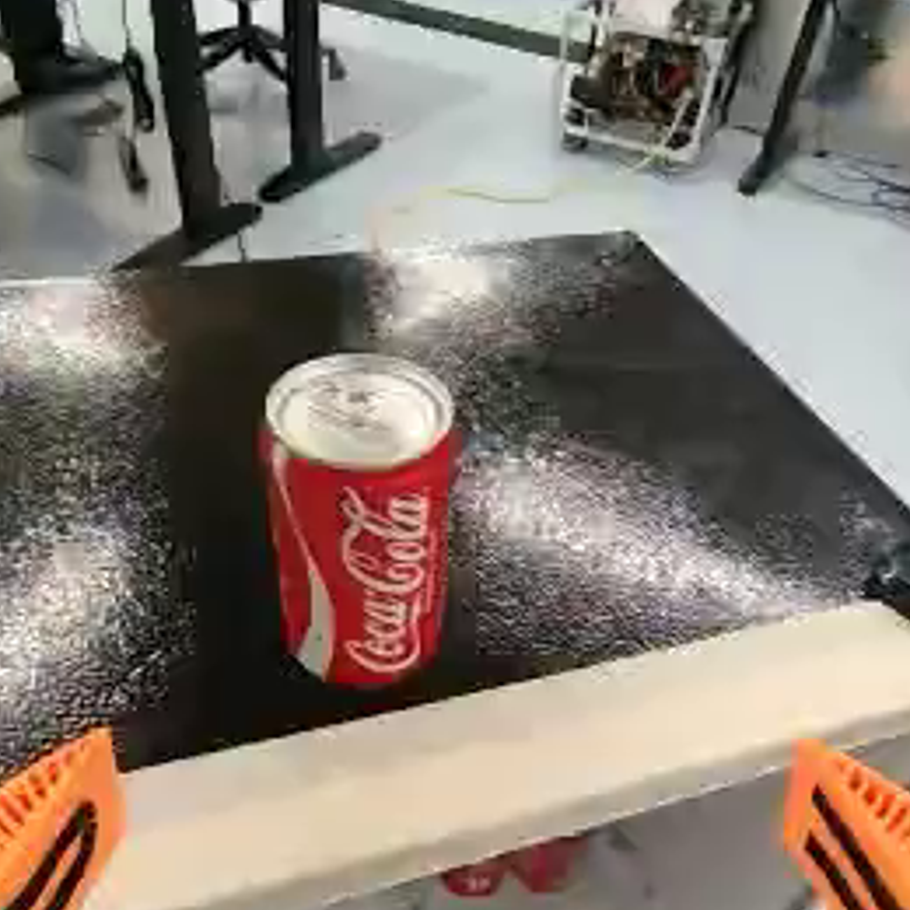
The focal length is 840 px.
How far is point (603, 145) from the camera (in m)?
2.923
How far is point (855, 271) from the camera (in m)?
2.417
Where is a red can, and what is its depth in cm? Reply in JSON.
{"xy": [362, 446], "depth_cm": 23.6}
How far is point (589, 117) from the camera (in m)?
2.785
